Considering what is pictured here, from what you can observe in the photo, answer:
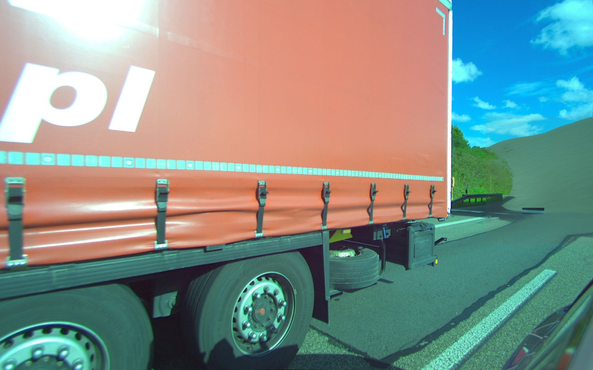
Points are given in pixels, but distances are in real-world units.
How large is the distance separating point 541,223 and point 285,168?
12924mm

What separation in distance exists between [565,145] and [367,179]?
13418 millimetres

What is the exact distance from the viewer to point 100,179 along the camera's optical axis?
6.13 feet

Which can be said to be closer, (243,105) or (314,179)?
(243,105)

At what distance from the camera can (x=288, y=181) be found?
2898mm

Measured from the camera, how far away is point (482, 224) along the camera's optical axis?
1108 cm

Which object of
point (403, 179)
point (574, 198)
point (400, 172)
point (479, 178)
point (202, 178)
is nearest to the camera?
point (202, 178)

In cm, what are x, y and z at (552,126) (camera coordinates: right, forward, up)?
(1180, 1391, 240)

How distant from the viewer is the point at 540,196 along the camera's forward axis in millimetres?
12658

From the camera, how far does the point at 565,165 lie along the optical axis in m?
12.2

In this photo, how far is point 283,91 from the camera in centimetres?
223

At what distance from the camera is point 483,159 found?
4602 centimetres

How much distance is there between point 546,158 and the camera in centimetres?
1419

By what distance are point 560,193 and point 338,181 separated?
13537 millimetres

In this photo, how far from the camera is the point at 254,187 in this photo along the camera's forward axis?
2.09 meters

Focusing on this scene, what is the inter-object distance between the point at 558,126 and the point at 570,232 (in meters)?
6.83

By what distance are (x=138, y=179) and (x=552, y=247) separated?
881cm

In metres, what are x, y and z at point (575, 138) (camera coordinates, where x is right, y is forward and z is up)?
(11.27, 12.22, 1.65)

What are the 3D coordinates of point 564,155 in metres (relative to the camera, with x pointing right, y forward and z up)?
(11.53, 13.01, 1.06)

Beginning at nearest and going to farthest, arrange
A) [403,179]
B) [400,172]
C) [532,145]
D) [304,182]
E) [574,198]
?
[304,182] < [400,172] < [403,179] < [574,198] < [532,145]

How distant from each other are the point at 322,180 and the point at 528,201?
14115 mm

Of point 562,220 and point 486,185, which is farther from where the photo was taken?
point 486,185

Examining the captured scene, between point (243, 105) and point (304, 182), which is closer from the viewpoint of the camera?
point (243, 105)
